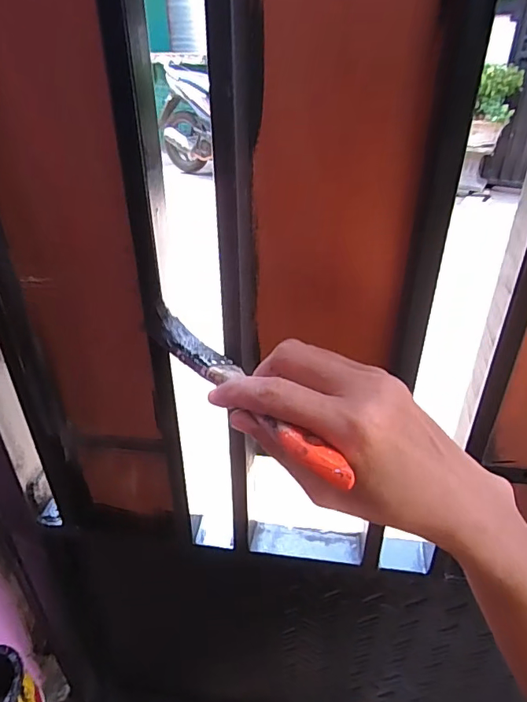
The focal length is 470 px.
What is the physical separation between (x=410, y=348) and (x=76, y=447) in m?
0.29

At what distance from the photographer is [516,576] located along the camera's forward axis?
9.37 inches

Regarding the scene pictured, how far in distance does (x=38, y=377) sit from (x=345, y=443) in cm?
26.5

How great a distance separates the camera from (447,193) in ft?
0.81

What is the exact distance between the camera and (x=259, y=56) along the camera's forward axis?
24.3cm

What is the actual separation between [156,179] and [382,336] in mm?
164

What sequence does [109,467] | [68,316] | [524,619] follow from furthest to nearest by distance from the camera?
[109,467] → [68,316] → [524,619]

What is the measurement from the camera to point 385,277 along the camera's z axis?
0.28 m

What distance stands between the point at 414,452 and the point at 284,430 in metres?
0.06

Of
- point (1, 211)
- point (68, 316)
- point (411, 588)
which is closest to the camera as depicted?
point (1, 211)

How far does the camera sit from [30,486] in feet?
1.43

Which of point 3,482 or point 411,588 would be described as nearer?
point 3,482

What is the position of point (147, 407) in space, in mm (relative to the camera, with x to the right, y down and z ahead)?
(-87, 42, 352)

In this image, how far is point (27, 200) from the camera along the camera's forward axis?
308 mm

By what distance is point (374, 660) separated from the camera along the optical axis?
527 mm

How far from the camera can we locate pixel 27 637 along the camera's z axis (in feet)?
2.02

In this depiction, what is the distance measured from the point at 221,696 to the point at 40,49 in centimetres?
74.1

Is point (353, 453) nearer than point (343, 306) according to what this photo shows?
Yes

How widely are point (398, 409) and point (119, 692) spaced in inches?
26.93

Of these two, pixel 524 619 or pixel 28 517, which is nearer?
pixel 524 619

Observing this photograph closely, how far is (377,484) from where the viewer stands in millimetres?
210

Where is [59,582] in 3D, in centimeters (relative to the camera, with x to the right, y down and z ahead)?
(-21.3, 24.2, 49.1)

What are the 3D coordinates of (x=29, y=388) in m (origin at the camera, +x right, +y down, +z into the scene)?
(-0.180, 0.029, 0.363)
